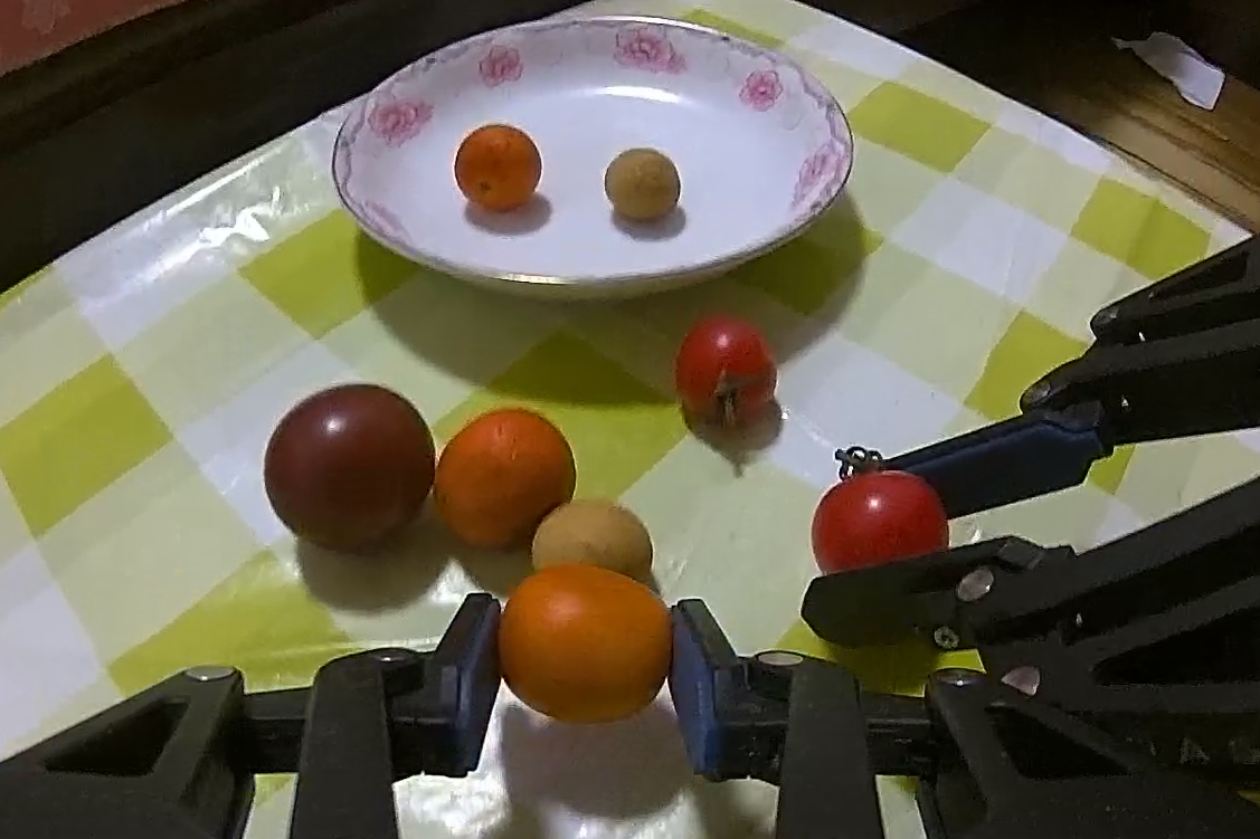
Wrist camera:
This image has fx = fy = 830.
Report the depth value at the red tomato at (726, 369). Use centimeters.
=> 21.3cm or so.
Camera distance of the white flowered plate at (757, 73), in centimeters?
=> 30.6cm from the camera.
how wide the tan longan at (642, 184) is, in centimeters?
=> Approximately 2.6cm.
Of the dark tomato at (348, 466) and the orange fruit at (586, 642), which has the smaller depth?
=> The orange fruit.
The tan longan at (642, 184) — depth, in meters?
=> The depth is 0.269m.
